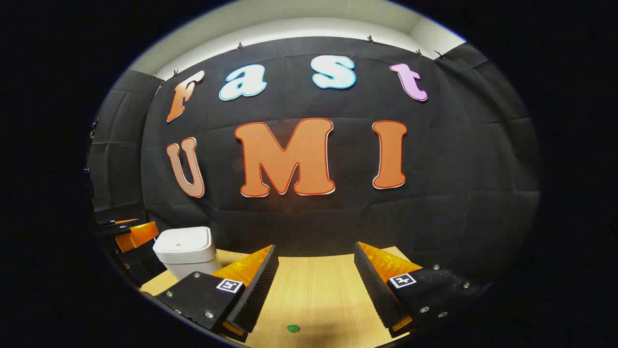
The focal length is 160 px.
How far is the surface at [261, 94] from me, looking through this camera? No need to be exact.
54 centimetres
How much distance separates the camera from the surface at [197, 98]? No need to be exact.
48 centimetres
Tell me how far into the scene the surface at [229, 178] sits, measured from the camera. No need to be exact.
58 centimetres
Compute the depth of the surface at [386, 145] in camera coordinates. No need to be exact.
56 centimetres
